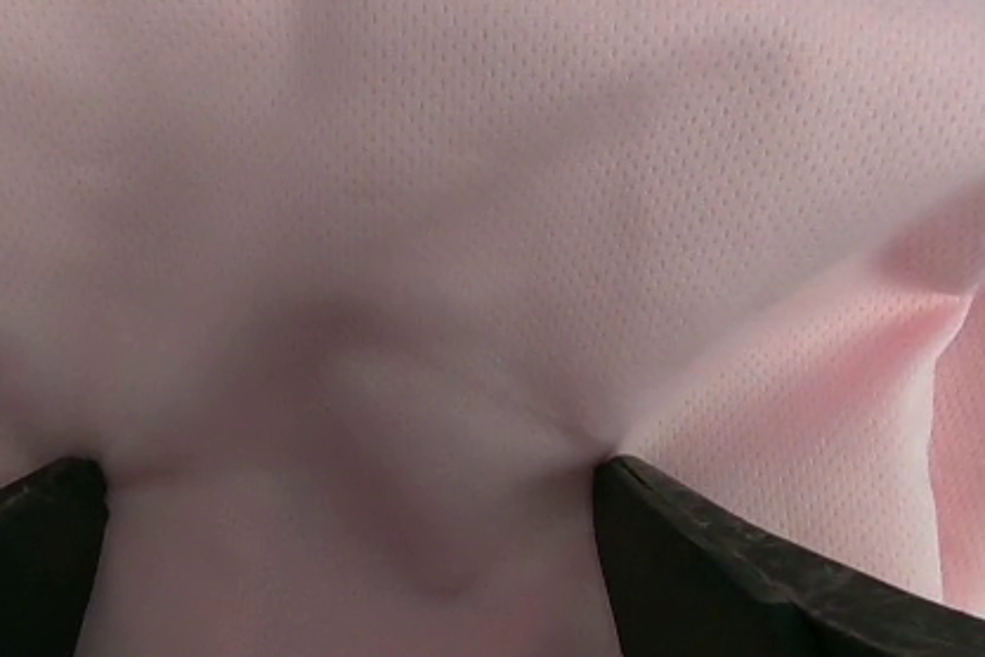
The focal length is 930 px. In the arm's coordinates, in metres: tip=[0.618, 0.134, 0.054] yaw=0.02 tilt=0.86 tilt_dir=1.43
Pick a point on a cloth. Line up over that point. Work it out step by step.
Cloth: at (346, 164)
Spot straight below the gripper: (338, 468)
Offset right in the picture: about -0.002 m
Offset up in the picture: about 0.045 m
Picture right, in the arm's axes = (cos(yaw), sin(yaw)) = (cos(0.02), sin(0.02)) = (1.000, 0.020)
Picture up, in the arm's axes = (-sin(yaw), cos(yaw)) = (-0.020, 1.000)
Move = offset right * picture right + offset up * picture up = -0.002 * (1.000, 0.020) + 0.045 * (-0.020, 1.000) = (-0.003, 0.045) m
New position = tip + move = (0.618, 0.134) + (-0.003, 0.045) = (0.615, 0.179) m
Length of the move = sqrt((-0.003)^2 + 0.045^2) = 0.045 m
Lined up before moving (within 0.02 m)? 0.045 >= 0.02, so no
